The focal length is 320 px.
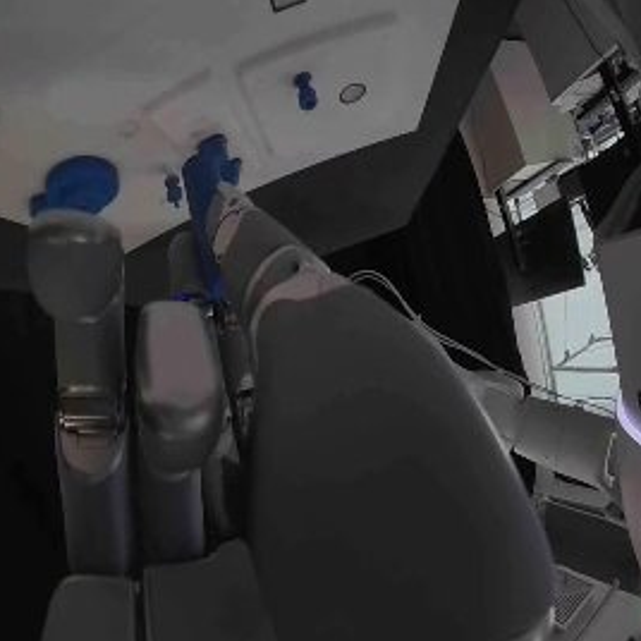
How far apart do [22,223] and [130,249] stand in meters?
0.152

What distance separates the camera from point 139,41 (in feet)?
0.448

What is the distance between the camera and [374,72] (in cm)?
22.7

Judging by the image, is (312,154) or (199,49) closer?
(199,49)

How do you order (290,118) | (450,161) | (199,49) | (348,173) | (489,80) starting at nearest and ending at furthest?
(199,49) → (290,118) → (348,173) → (489,80) → (450,161)

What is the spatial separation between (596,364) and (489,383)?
3546 millimetres

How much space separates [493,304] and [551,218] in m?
0.474

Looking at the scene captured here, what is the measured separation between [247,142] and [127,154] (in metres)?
0.102

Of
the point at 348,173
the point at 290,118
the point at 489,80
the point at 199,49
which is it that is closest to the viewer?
the point at 199,49

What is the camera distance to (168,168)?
9.97 inches

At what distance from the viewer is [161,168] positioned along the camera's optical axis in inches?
9.87

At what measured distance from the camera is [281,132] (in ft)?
0.876

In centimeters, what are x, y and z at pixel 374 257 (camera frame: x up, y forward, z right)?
(22.0, 137.7, 23.3)

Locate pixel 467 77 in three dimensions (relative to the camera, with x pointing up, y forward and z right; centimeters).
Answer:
(19.5, 27.1, 14.8)

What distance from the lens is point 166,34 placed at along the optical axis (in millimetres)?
142

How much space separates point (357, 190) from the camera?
46.1 cm

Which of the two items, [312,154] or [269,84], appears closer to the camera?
[269,84]

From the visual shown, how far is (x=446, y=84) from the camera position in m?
0.276

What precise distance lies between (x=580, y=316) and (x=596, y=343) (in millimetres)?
297

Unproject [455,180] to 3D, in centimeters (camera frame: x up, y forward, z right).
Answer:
(52.7, 139.2, 63.4)

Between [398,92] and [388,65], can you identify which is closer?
[388,65]

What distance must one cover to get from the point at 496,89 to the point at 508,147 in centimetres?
21.4

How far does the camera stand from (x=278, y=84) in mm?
209
